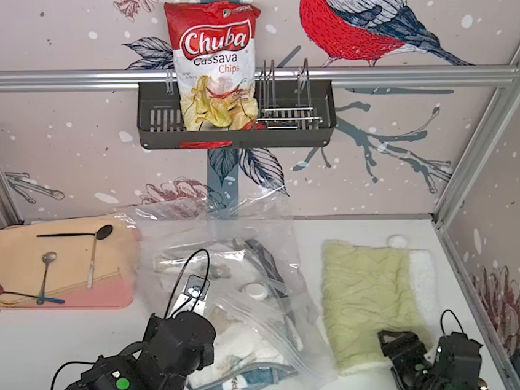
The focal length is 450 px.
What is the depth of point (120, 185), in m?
1.199
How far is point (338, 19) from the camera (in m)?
0.898
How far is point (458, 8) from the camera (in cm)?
86.9
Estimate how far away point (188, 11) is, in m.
0.829
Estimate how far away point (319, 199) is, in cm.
123.5
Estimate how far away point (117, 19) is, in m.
0.887
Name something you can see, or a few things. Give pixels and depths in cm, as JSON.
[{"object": "small silver spoon", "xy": [48, 257], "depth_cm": 115.4}, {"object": "red Chuba chips bag", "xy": [214, 42], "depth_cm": 83.1}, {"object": "silver white-handled spoon", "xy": [102, 233], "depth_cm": 119.4}, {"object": "beige wooden cutting board", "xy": [42, 258], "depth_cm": 115.0}, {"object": "pink tray", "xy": [94, 265], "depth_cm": 113.0}, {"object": "black spoon", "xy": [105, 231], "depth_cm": 119.4}]
